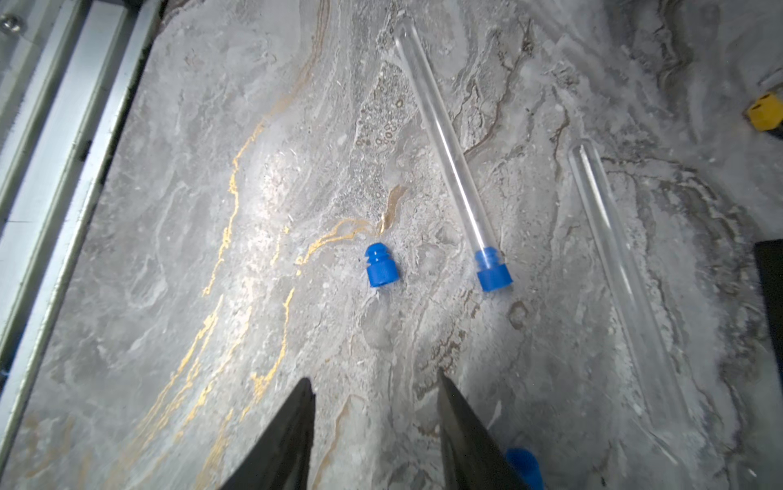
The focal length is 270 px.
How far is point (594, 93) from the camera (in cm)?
17.3
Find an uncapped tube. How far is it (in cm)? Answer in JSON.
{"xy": [615, 237], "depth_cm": 16.0}
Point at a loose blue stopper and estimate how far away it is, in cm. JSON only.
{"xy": [378, 266], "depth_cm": 14.3}
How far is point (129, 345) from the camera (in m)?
0.144
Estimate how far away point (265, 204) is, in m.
0.157
